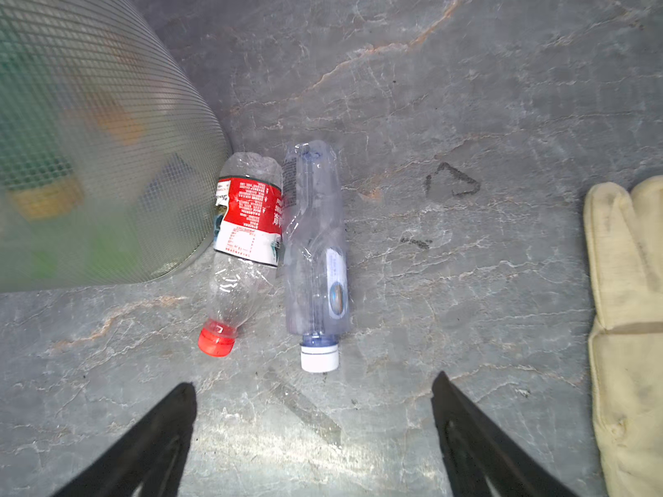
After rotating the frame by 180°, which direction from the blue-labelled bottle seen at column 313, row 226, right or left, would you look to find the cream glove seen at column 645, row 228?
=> left
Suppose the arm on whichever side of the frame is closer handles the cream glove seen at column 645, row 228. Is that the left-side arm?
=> no
